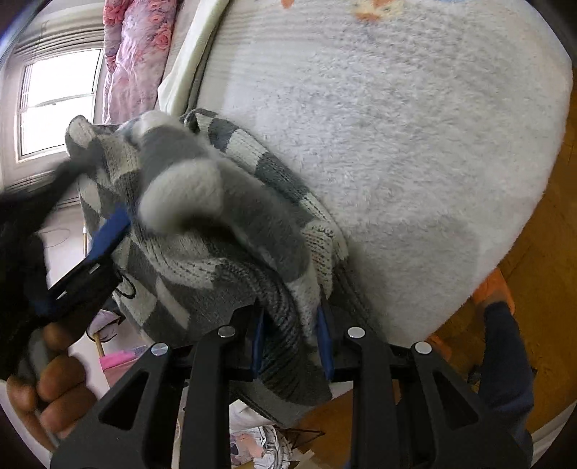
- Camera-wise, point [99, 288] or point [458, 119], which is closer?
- point [458, 119]
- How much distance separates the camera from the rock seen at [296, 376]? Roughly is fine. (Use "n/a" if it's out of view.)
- n/a
